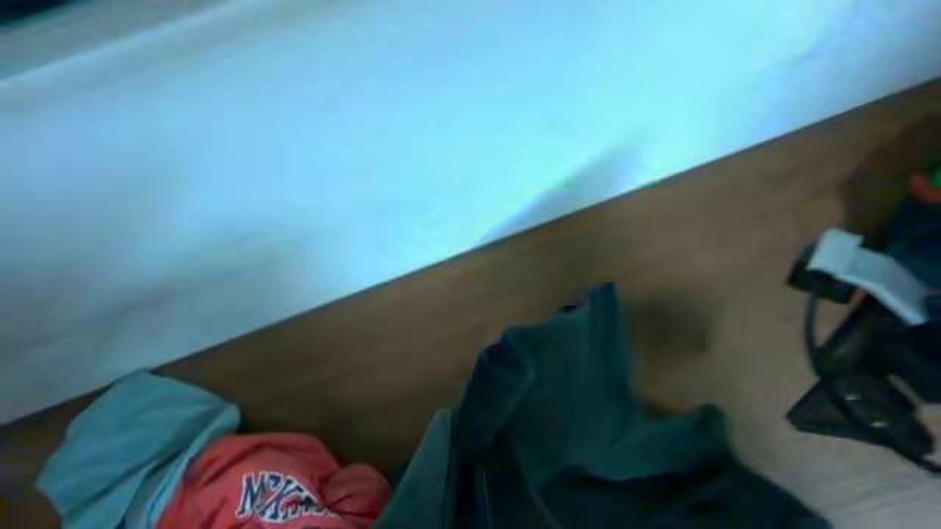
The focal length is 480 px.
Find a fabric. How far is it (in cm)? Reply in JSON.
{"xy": [266, 479], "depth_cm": 45.7}
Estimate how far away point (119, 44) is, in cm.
30.6
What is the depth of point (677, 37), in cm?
44.8
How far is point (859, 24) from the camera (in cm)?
51.5
